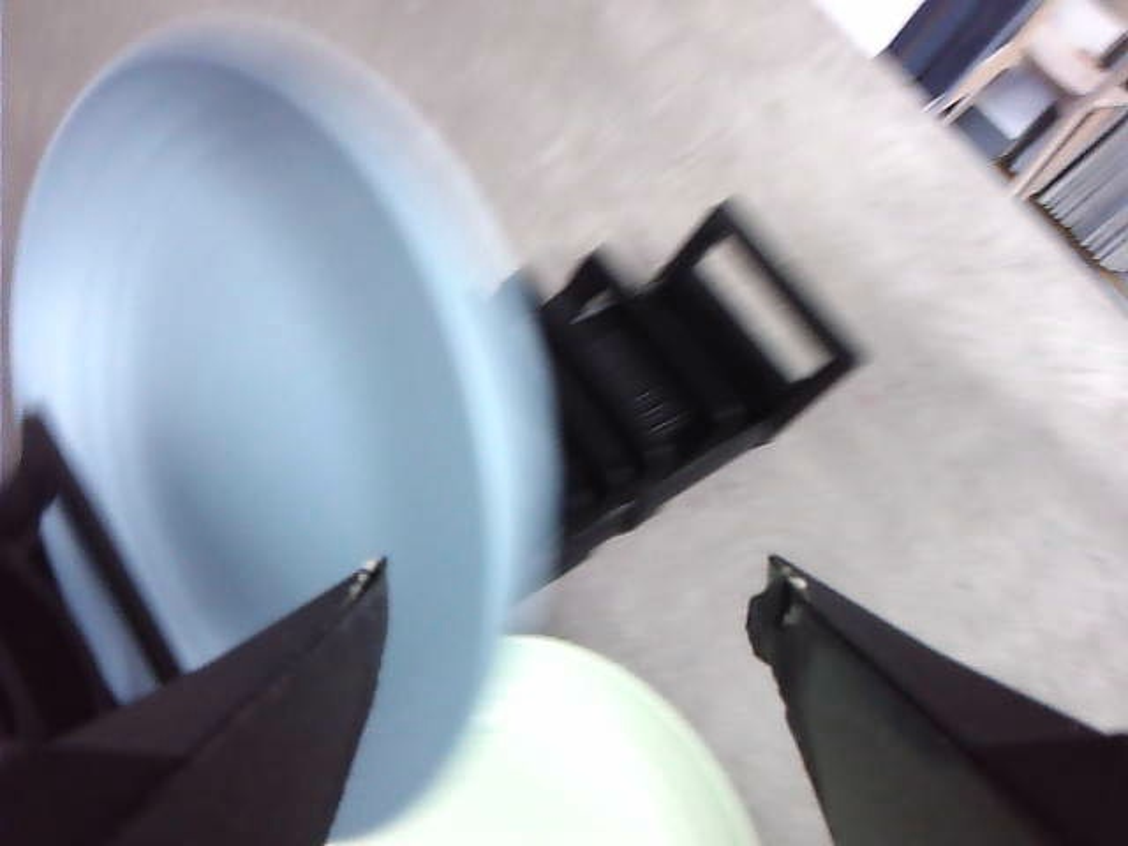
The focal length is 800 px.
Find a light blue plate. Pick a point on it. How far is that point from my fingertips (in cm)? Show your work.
Where the fingertips would meet: at (576, 585), depth ≈ 13.3 cm
Light blue plate: at (275, 353), depth ≈ 22.5 cm
Ahead = object depth - fingertip depth = 22.5 - 13.3 = 9.2 cm
Right of the fingertips ≈ -8.5 cm
Down from the fingertips ≈ -4.7 cm
Total distance = √(ahead² + right² + down²) = √(9.2² + (-8.5)² + (-4.7)²) = 13.4 cm
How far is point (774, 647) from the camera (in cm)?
12.5
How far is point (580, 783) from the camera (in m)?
0.315
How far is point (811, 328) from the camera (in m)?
0.426
